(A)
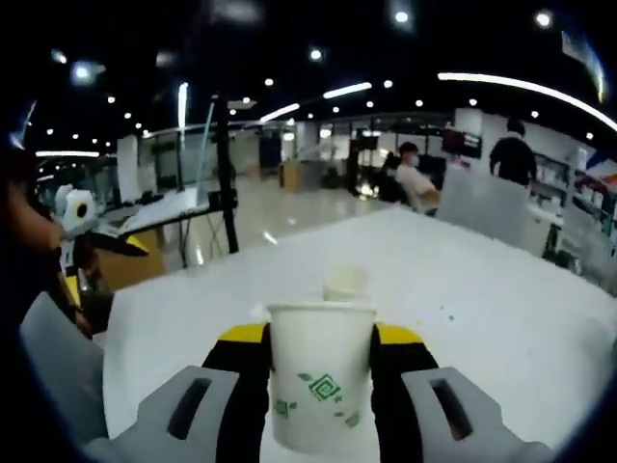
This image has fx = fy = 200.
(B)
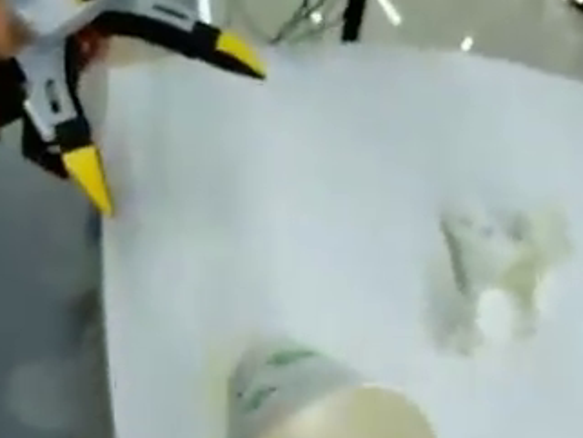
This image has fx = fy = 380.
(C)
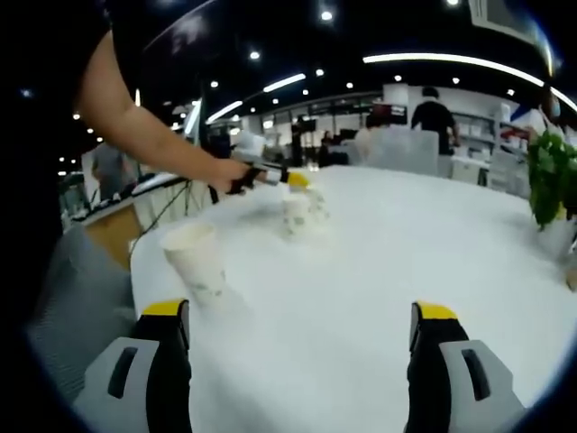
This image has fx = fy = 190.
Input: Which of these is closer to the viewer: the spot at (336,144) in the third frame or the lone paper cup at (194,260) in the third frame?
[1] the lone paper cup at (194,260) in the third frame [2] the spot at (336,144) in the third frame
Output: 1
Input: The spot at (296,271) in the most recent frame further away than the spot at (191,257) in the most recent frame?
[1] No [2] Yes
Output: 2
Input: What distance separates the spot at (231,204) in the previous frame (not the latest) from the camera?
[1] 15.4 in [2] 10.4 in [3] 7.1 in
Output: 1
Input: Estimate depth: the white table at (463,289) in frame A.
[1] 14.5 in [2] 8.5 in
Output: 1
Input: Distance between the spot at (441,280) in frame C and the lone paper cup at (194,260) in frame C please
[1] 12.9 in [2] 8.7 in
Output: 1
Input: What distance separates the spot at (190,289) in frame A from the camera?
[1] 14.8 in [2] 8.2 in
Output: 1
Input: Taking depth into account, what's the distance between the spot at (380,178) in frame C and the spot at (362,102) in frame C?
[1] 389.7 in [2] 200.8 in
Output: 2
